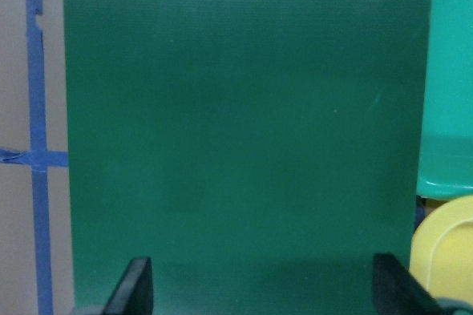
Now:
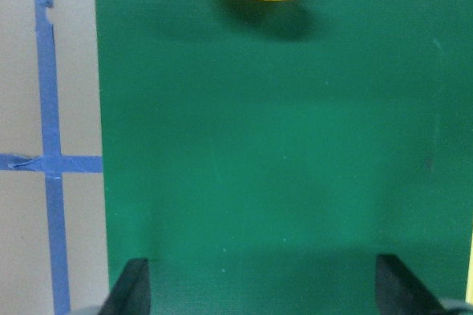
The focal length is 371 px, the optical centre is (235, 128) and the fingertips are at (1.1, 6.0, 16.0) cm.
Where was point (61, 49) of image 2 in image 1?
[49, 53]
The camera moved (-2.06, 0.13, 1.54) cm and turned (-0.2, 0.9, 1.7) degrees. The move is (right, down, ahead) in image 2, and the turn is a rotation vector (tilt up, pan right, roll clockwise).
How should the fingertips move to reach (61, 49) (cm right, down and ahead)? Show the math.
Match in image 1: (49, 53)
Lens distortion: small
With the camera's turn undone = (49, 53) rotated by (0.2, -0.9, -1.7) degrees = (39, 57)
Parallax in x = 39 - 61 = -22 px
Pixels from centre = 39 - 235 = -196 px
Depth = (focal length * move right - pixels from centre * move ahead) / parallax = (371 * (-2.06) - (-196) * 1.54) / (-22) = (-764.26 - (-301.84)) / (-22) = -462.42 / (-22) = 21.0 cm
Right of the camera = (x - centre x) * depth / focal length = (61 - 235) * 21.0 / 371 = -9.8 cm
Down from the camera = (y - centre y) * depth / focal length = (49 - 128) * 21.0 / 371 = -4.5 cm
Offset = (right, down, depth) - fingertips = (-9.8, -4.5, 21.0) - (1.1, 6.0, 16.0) = (-10.9, -10.5, 5.0) cm
Between the fingers? no
